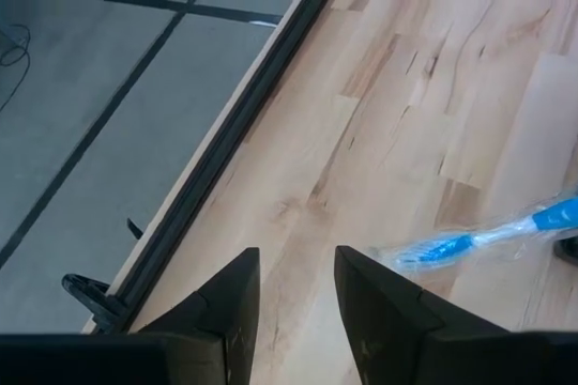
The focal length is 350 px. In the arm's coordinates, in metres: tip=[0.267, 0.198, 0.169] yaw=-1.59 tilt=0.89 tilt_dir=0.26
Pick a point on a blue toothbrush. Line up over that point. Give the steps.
Blue toothbrush: at (503, 231)
Where the gripper would land: (360, 330)
Gap right in the image ~ 0.076 m
Gap up in the image ~ 0.021 m
Image right, in the arm's axes = (cos(yaw), sin(yaw)) = (cos(-1.59), sin(-1.59)) = (-0.019, -1.000)
Image up, in the arm's axes = (-sin(yaw), cos(yaw)) = (1.000, -0.019)
Move = gap right * image right + gap up * image up = 0.076 * (-0.019, -1.000) + 0.021 * (1.000, -0.019) = (0.020, -0.076) m
New position = tip + move = (0.267, 0.198) + (0.020, -0.076) = (0.287, 0.122) m
Length of the move = sqrt(0.020**2 + (-0.076)**2) = 0.079 m
Already lined up (within 0.02 m)? 0.079 >= 0.02, so no
